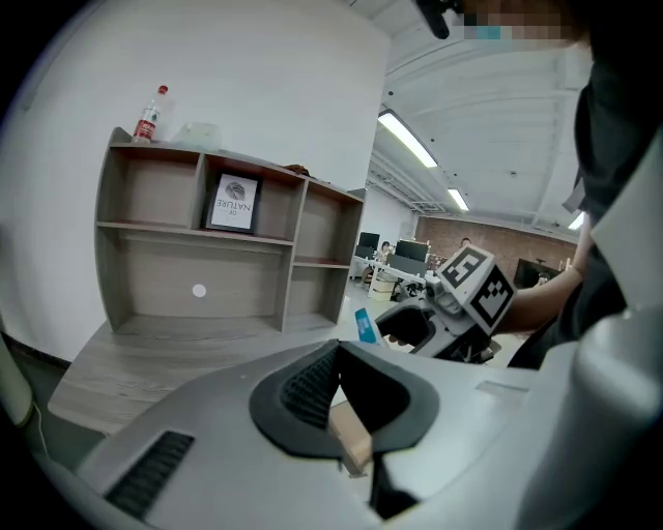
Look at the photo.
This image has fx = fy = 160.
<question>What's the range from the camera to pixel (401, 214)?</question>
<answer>4.85 meters</answer>
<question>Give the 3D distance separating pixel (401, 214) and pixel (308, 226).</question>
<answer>5.03 meters</answer>
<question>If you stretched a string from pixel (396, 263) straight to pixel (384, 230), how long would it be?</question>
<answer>2.16 meters</answer>
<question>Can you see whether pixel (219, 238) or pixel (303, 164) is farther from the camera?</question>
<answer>Pixel (303, 164)</answer>
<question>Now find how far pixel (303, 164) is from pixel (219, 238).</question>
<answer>0.43 meters</answer>
